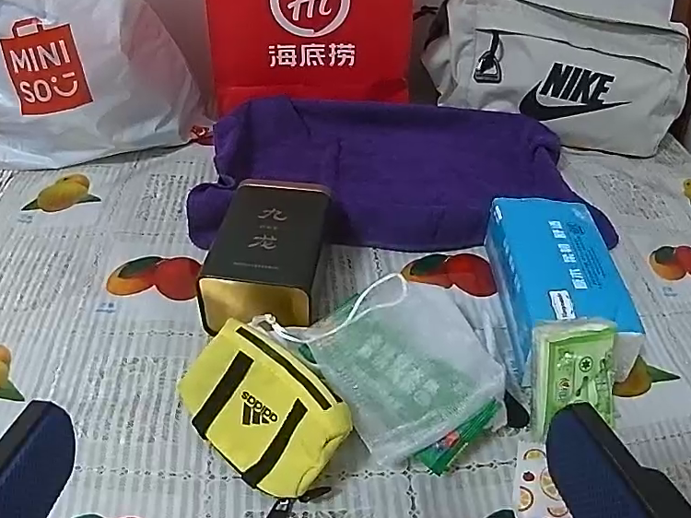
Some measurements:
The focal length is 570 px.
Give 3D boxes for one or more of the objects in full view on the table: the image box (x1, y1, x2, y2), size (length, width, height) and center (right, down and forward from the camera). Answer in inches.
- yellow zipper pouch: [178, 319, 352, 499]; [3.9, 2.3, 2.2]; [-1.9, 3.7, 12.7] in

